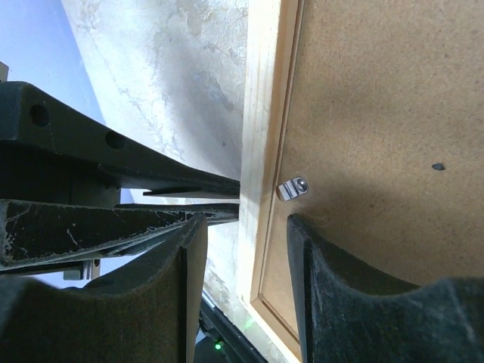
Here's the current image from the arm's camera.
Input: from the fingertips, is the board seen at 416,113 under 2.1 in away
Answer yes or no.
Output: No
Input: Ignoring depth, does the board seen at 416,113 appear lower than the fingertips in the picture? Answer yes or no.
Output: No
